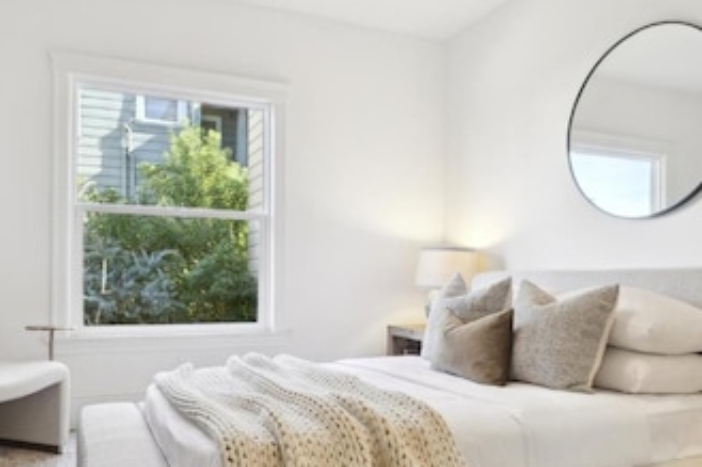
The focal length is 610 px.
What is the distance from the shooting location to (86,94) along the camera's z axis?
12.1 ft

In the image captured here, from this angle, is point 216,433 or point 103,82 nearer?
point 216,433

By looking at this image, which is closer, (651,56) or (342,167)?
(651,56)

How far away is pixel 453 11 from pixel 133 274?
2685mm

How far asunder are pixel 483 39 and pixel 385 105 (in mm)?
776

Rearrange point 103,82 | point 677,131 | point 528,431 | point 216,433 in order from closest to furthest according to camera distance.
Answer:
point 216,433 → point 528,431 → point 677,131 → point 103,82

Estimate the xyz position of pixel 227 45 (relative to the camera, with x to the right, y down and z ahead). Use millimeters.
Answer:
(-796, -1181, 3964)

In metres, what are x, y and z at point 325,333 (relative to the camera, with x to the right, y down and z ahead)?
(-0.18, 0.69, 4.10)

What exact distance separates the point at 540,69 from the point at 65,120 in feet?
9.16

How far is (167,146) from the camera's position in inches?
153

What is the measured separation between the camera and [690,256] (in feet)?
9.21

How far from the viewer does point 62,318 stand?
3.43 m

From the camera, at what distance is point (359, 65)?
437 cm

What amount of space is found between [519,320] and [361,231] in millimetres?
1962

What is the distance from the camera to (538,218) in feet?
12.1

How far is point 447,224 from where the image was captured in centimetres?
454

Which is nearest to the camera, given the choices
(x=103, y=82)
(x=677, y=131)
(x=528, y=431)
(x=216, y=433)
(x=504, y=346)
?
(x=216, y=433)

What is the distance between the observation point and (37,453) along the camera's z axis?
291 centimetres

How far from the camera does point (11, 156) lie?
3.41 metres

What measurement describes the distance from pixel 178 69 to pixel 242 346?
1.77m

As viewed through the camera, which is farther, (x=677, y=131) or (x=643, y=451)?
(x=677, y=131)

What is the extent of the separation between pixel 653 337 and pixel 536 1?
2.34m

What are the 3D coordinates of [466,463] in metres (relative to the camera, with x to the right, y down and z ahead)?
(0.30, 0.60, 1.56)
